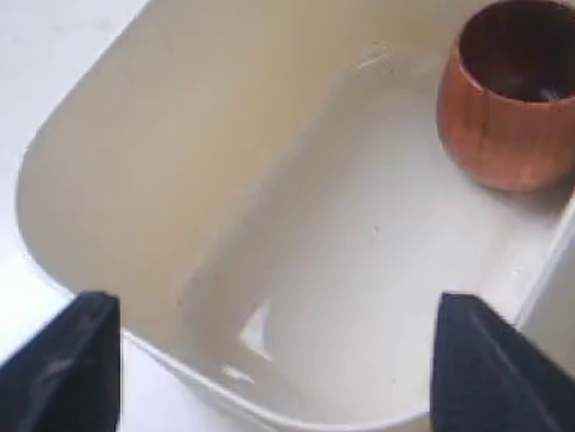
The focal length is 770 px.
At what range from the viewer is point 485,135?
0.343m

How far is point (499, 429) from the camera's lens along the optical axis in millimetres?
94

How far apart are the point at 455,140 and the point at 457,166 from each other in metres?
0.038

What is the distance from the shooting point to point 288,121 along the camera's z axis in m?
0.416

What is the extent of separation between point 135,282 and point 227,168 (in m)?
0.075

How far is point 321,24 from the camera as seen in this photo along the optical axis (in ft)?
1.318

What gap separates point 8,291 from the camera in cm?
41.8

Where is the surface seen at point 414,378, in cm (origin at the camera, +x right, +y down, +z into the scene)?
(5.7, 7.1, 35.3)

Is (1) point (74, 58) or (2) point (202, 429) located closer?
(2) point (202, 429)

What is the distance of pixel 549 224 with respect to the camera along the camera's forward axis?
14.74 inches

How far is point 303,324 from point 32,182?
0.514 ft

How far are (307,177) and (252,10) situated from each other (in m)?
0.101

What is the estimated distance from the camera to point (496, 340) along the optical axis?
0.102 metres

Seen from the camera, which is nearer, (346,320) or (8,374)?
(8,374)

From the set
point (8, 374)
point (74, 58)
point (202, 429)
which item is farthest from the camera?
point (74, 58)

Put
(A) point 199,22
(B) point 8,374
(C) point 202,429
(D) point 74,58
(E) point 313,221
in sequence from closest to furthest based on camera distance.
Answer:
1. (B) point 8,374
2. (A) point 199,22
3. (C) point 202,429
4. (E) point 313,221
5. (D) point 74,58

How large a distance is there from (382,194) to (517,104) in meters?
0.100

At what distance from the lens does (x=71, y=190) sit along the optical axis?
0.954ft

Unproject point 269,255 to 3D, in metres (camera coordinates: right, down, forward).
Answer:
(-0.009, 0.020, 0.395)

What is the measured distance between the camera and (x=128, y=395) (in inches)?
14.88

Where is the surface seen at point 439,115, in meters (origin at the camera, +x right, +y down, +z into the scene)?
(0.074, -0.049, 0.371)

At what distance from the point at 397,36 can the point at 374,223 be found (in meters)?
0.110

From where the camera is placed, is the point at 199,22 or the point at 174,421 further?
the point at 174,421
